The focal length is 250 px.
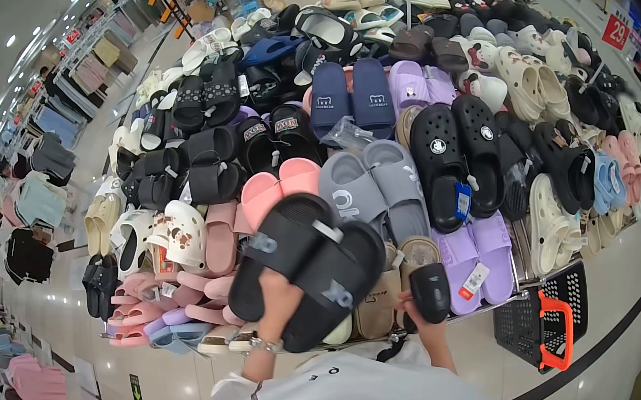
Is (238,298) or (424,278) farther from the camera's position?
(238,298)

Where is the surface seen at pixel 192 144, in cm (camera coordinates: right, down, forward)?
(-33.6, -15.2, 60.1)

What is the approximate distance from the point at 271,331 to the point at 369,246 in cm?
21.1

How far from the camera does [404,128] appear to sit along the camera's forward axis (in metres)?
0.582

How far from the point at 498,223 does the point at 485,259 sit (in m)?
0.092

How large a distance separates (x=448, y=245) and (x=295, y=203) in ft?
1.182

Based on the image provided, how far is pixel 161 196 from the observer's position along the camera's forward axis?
2.020ft

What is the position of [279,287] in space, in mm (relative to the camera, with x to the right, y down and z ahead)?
(-63, 135, 371)

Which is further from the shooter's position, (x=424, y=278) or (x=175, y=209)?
(x=175, y=209)

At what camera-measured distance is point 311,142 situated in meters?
0.669

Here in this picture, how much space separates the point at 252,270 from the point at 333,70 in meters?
0.538

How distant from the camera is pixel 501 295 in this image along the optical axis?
465mm

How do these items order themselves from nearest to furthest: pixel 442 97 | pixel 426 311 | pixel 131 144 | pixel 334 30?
pixel 426 311
pixel 442 97
pixel 334 30
pixel 131 144

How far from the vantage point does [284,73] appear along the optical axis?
0.907 meters

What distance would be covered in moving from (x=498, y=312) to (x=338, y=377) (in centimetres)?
123.4

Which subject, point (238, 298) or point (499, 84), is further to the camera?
point (499, 84)

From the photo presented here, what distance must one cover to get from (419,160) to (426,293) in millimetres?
298

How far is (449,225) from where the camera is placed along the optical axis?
52.0 centimetres

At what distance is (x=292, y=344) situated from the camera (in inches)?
16.05

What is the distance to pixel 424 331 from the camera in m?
0.336

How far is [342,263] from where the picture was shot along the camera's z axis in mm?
398

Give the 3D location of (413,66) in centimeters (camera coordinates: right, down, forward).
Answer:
(26.1, -36.8, 59.3)

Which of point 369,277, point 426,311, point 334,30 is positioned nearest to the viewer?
point 426,311
